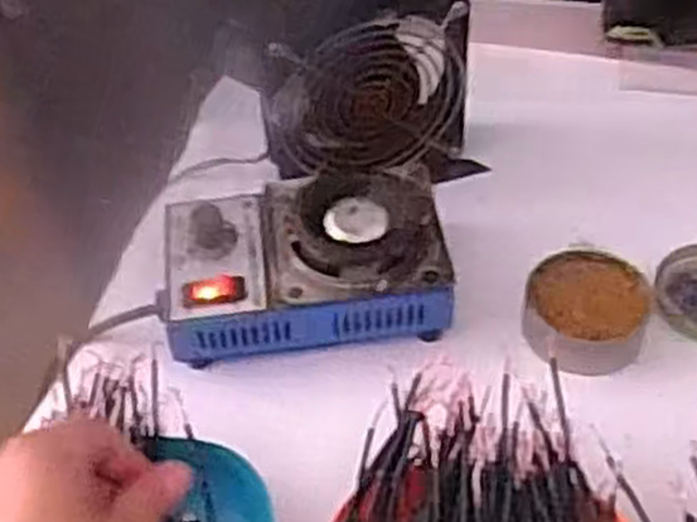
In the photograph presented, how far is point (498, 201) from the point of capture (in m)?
0.62

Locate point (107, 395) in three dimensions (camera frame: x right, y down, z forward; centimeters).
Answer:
(-11.4, 6.4, 46.7)

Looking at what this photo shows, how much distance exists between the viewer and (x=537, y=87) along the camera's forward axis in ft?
2.08

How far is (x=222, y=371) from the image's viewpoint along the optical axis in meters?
0.54

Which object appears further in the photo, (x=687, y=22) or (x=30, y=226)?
(x=30, y=226)

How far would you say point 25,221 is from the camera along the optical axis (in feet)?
4.17

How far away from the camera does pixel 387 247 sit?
20.47 inches

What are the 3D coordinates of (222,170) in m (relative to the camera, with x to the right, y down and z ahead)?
(-0.080, -0.058, 0.634)

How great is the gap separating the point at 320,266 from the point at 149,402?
0.389ft

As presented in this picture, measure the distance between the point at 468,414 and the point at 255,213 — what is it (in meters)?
0.17

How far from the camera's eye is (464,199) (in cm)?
61.6

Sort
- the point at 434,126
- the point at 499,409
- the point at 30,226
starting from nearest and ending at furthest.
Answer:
the point at 499,409, the point at 434,126, the point at 30,226

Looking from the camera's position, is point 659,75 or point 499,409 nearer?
point 499,409

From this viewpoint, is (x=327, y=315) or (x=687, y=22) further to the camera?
(x=687, y=22)

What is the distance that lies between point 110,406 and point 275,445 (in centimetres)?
9.6

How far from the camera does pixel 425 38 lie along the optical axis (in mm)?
580

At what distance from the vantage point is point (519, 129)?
0.63m

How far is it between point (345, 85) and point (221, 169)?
0.353ft

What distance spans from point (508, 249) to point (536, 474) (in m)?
0.19

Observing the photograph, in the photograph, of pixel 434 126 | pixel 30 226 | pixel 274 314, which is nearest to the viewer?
pixel 274 314

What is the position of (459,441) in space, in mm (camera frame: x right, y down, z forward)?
(49, 80, 445)

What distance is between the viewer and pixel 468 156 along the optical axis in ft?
2.05

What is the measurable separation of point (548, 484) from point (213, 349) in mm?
183
